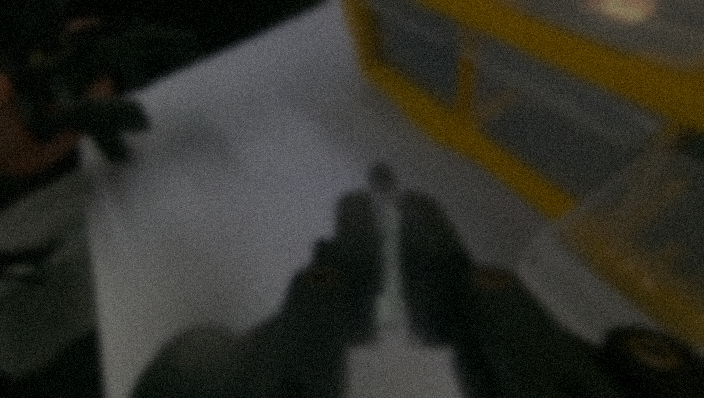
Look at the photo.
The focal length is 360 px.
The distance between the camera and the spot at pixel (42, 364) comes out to 1036 millimeters.
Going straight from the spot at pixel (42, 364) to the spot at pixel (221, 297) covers 1193 millimeters.
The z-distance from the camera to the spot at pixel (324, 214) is 280 millimeters.
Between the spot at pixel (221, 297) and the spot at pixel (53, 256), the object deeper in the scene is the spot at pixel (53, 256).
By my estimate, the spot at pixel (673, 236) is 159 millimeters from the camera.
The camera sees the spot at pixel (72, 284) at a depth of 1185 millimeters.
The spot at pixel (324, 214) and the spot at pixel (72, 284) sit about 1306 millimeters from each other.
